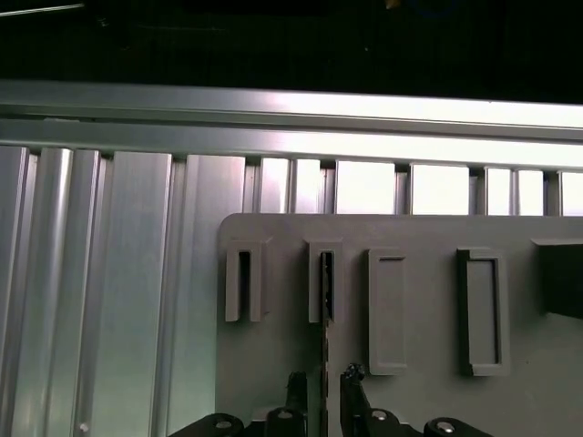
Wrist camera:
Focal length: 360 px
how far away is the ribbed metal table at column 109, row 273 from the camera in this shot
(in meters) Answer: 0.185 m or so.
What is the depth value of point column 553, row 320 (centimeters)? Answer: 17.9 cm or so.
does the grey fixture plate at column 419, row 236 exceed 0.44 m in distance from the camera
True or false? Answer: False.
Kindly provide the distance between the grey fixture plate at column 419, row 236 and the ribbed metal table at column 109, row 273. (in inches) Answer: Somewhere around 6.2 in.
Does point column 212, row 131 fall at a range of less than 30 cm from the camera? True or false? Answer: True.
